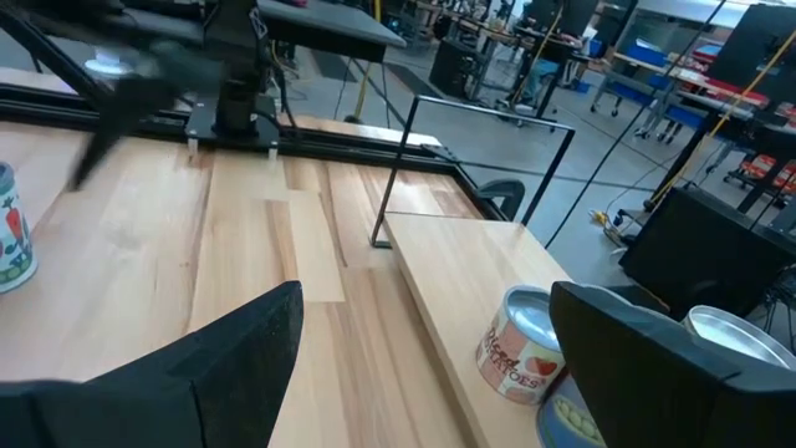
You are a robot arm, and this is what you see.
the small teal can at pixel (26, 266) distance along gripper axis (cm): 19.0
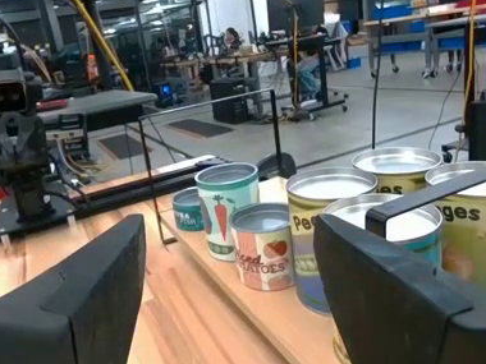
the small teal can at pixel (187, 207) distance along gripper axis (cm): 35.3
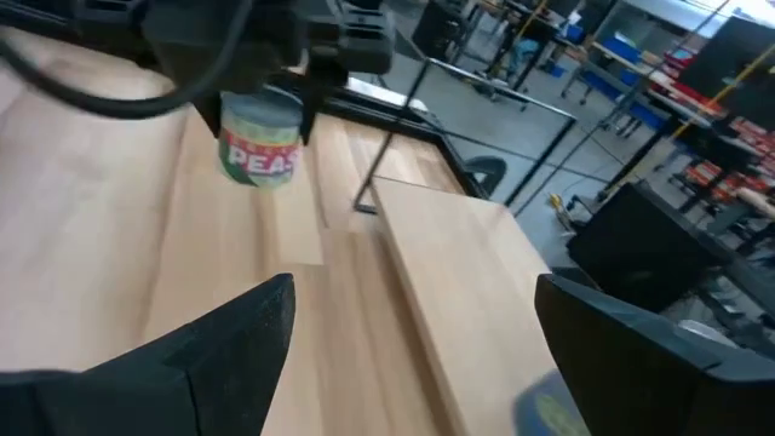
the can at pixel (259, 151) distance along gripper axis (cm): 18.5
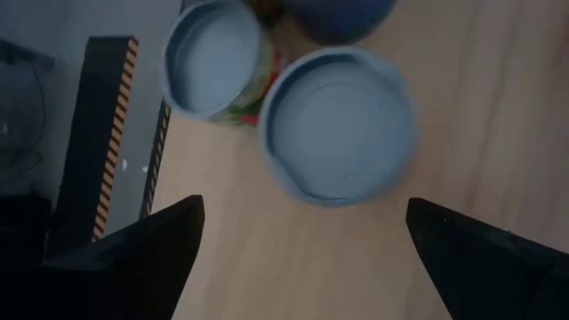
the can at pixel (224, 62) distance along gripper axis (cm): 5.8
